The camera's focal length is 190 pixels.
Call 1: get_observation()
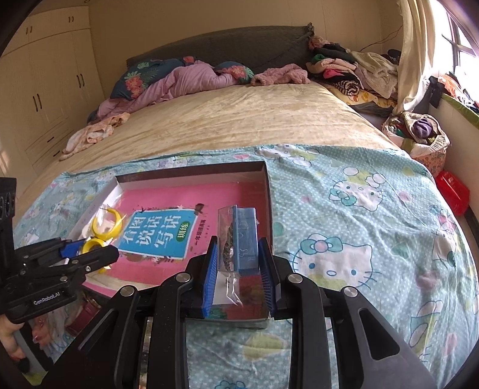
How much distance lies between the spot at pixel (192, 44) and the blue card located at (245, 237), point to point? 214.3 cm
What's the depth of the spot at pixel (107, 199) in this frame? 29.1 cm
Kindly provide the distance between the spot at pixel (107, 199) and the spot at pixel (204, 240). 22.8 cm
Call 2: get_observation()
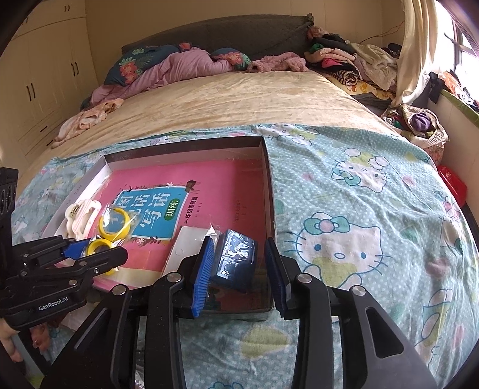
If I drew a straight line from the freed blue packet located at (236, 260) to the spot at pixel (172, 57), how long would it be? 151.1 cm
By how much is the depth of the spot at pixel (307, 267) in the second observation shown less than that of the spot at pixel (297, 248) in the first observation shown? 4.9 cm
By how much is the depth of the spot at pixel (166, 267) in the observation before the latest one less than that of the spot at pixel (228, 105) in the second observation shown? 31.4 cm
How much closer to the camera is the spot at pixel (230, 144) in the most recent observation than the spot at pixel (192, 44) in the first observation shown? 116.9 cm
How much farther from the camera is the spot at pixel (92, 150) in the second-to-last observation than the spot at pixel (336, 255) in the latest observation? 51.2 cm
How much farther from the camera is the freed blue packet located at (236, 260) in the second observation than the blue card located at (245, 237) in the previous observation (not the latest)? 2.3 cm
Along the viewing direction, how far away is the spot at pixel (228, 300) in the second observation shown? 12.8 cm
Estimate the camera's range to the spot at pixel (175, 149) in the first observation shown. 44.6 cm
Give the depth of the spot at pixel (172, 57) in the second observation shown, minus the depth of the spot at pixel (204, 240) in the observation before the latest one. 84.0 cm
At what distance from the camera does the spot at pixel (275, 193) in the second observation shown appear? 21.4 cm
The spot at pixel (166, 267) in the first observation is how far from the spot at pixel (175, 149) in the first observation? 33.2 cm
